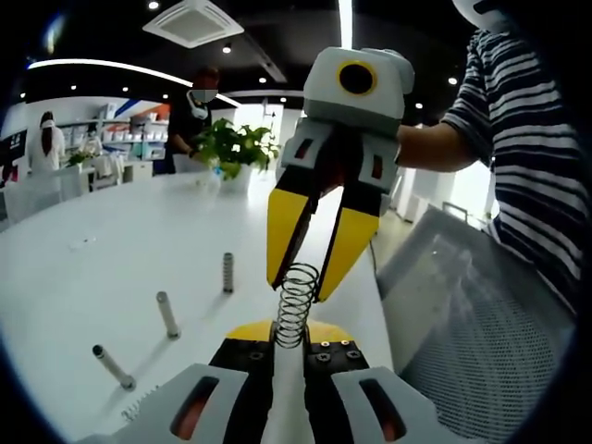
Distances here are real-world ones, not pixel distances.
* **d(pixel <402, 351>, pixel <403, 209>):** 4814 mm
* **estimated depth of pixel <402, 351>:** 188 mm
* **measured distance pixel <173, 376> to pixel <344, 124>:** 265 mm
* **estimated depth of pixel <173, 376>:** 113 mm
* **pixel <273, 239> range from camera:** 90 mm
